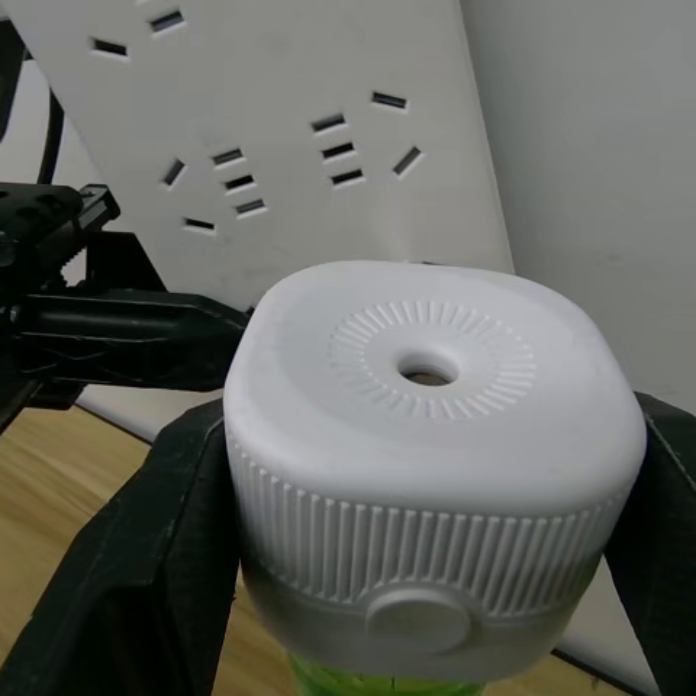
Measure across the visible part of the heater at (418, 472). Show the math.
Physical span ≈ 5.0 cm
Opposite edges: (228, 454), (628, 493)
Span in the image = √((628 - 228)² + (493 - 454)²) = 402 px
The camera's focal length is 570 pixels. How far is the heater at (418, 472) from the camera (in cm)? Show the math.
Distance from the camera = focal length · physical span / span in the image = 570 · 5.0 / 402 = 7.1 cm
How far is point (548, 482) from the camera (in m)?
0.064
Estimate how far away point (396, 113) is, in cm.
11.8
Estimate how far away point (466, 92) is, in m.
0.116
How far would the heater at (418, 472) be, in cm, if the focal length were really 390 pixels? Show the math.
Distance from the camera = focal length · physical span / span in the image = 390 · 5.0 / 402 = 4.9 cm
